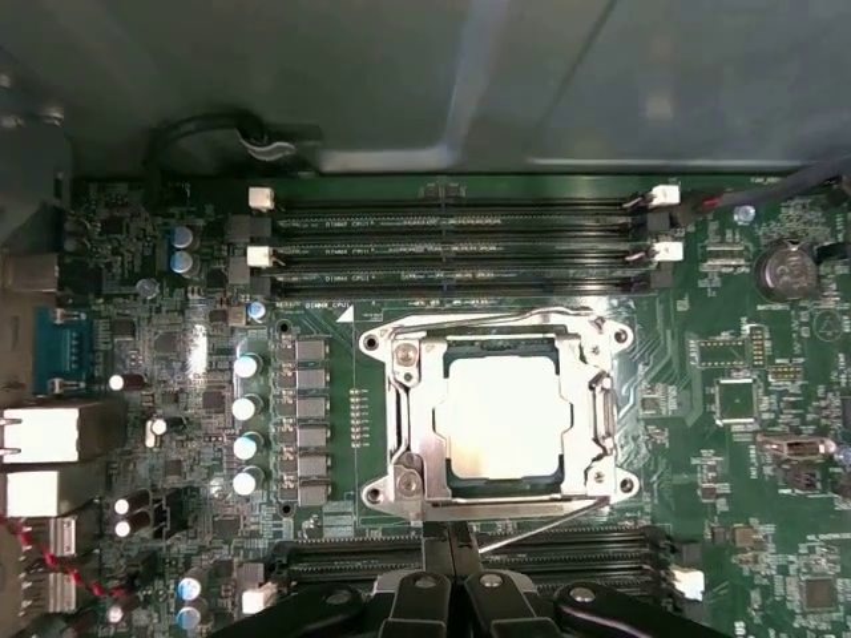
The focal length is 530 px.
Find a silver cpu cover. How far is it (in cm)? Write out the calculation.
Position in the image: (503, 422)
Edges: (387, 418), (614, 409)
Apparent size = sqrt((614 - 387)**2 + (418 - 409)**2) = 227 px
Real size ~ 8.3 cm
Distance from the camera = focal length * real size / apparent size = 530 * 8.3 / 227 = 19.4 cm
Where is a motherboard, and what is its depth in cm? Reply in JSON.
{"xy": [263, 322], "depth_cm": 19.3}
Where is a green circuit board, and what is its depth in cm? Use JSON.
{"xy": [725, 366], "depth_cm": 20.1}
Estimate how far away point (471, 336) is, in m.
0.19
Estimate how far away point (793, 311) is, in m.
0.20
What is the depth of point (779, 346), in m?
0.20
